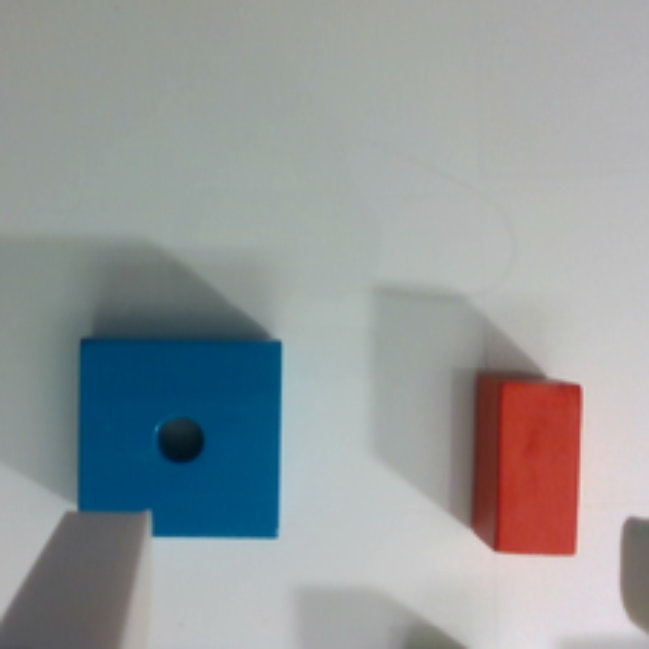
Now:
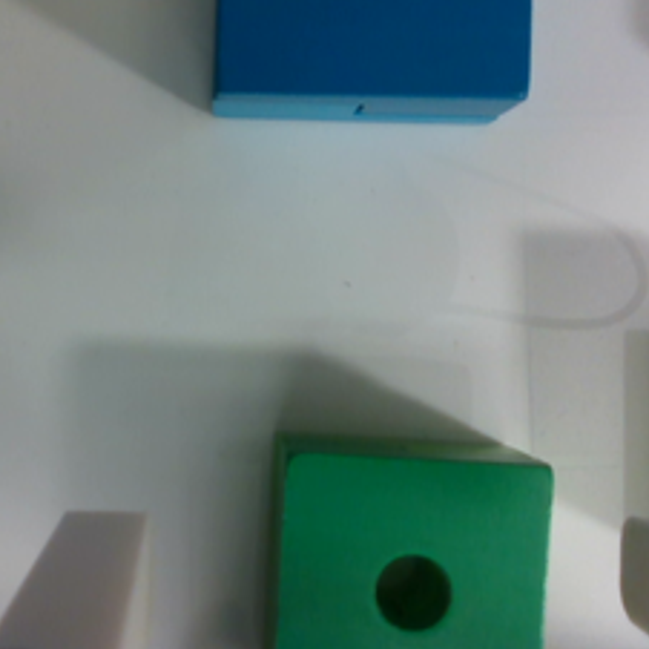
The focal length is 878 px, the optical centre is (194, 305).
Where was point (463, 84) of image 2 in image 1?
[237, 529]
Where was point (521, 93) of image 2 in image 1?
[274, 535]
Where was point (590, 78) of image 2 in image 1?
[341, 485]
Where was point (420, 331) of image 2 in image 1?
out of view
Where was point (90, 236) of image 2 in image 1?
[4, 596]
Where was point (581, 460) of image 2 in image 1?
out of view
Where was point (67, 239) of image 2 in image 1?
out of view
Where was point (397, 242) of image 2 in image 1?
[214, 597]
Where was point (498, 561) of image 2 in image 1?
out of view
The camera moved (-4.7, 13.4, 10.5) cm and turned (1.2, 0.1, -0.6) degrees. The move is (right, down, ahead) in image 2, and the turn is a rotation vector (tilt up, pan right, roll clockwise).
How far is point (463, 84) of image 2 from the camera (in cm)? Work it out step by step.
In image 1: (237, 529)
Lens distortion: small
With the camera's turn undone = (237, 529) rotated by (-1.2, -0.1, 0.6) degrees = (233, 549)
Disparity in y = 549 - 84 = 465 px
Pixels from centre = 549 - 305 = 244 px
Depth = (focal length * move down - pixels from centre * move ahead) / disparity = (878 * 13.4 - 244 * 10.5) / 465 = (11765.2 - 2562) / 465 = 9203.2 / 465 = 19.8 cm
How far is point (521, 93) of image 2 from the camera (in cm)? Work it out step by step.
In image 1: (274, 535)
Lens distortion: small
With the camera's turn undone = (274, 535) rotated by (-1.2, -0.1, 0.6) degrees = (270, 556)
Disparity in y = 556 - 93 = 463 px
Pixels from centre = 556 - 305 = 251 px
Depth = (focal length * move down - pixels from centre * move ahead) / disparity = (878 * 13.4 - 251 * 10.5) / 463 = (11765.2 - 2635.5) / 463 = 9129.7 / 463 = 19.7 cm
